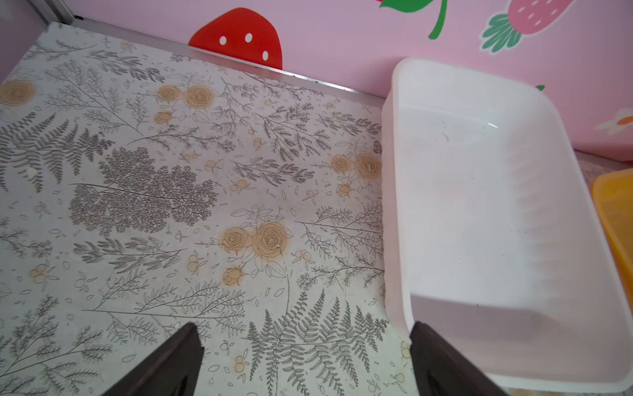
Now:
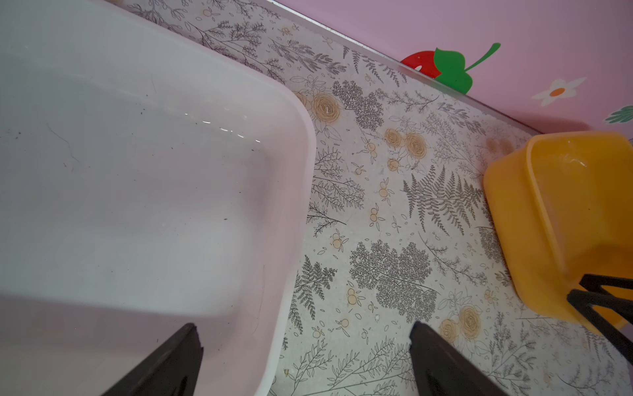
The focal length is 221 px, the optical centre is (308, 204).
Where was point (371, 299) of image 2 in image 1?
hidden
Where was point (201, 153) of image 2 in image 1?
[270, 213]
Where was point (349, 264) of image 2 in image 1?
hidden
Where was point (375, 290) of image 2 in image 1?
hidden
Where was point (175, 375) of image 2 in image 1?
on the gripper
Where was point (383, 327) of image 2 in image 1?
hidden
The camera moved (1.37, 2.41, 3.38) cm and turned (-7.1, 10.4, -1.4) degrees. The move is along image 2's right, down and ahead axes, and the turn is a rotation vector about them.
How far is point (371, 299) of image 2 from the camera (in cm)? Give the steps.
Same point in image 1: hidden, so can't triangulate
Estimated depth ≈ 24.9 cm
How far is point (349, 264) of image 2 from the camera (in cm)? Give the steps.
Same point in image 1: hidden, so can't triangulate
Estimated depth ≈ 25.0 cm
